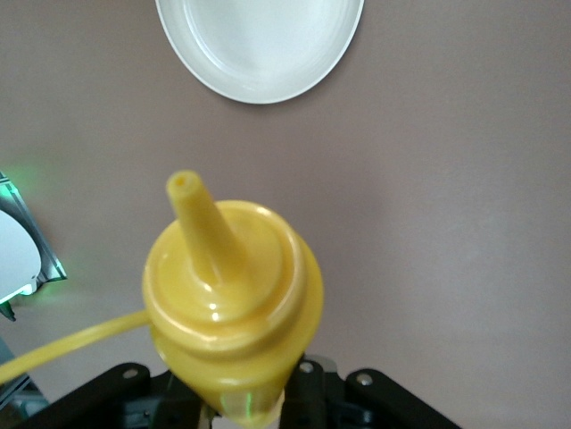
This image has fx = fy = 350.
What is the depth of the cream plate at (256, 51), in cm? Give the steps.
Real span ≈ 16.8 cm
Edges: (176, 51), (343, 51)
Span in the image = 343 - 176 = 167 px
Distance = focal length × real span / span in the image = 350 × 16.8 / 167 = 35.2 cm
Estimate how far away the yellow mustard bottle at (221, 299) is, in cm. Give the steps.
Real span ≈ 5.3 cm
Edges: (185, 382), (263, 207)
Span in the image = √((263 - 185)² + (382 - 207)²) = 192 px
Distance = focal length × real span / span in the image = 350 × 5.3 / 192 = 9.7 cm
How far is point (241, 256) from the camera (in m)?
0.09
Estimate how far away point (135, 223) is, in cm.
48.3
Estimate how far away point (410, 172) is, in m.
0.36
